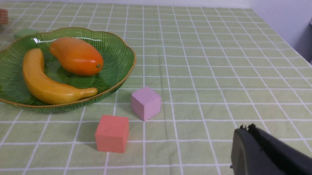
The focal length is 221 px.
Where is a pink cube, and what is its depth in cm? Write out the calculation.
Pixel: (146, 102)
Edge pixels: (138, 89), (154, 115)
Apparent span = √((154 - 138)² + (115 - 89)²) = 31 px
Physical span ≈ 5.0 cm
Distance = focal length × physical span / apparent span = 221 × 5.0 / 31 = 35.6 cm
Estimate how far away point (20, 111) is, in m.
0.359
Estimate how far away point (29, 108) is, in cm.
31.9
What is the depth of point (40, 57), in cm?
42.8
